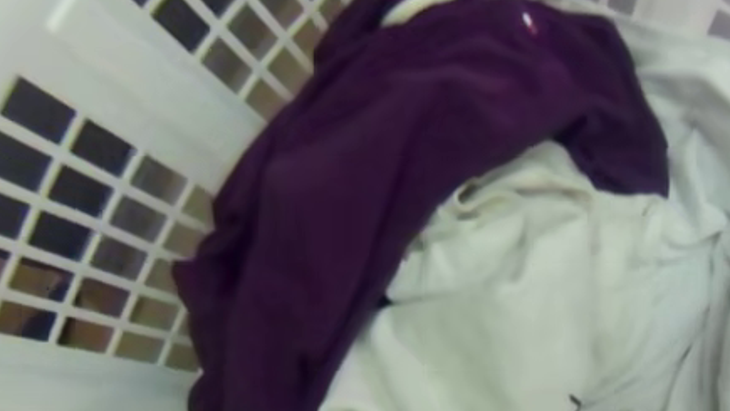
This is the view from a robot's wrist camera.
* **the spot at (52, 249) depth estimate:** 0.23 metres
* **the spot at (145, 244) depth estimate:** 0.27 metres
* **estimated depth of the spot at (151, 89):** 0.24 metres
* **which nearer the spot at (125, 106) vs the spot at (202, 101):** the spot at (125, 106)
* **spatial distance the spot at (202, 101) to the spot at (145, 244):** 0.07 metres
* **foreground pick, the spot at (316, 49) vs the spot at (99, 218):** the spot at (99, 218)
* **range the spot at (125, 106) to the spot at (99, 218):** 0.05 metres
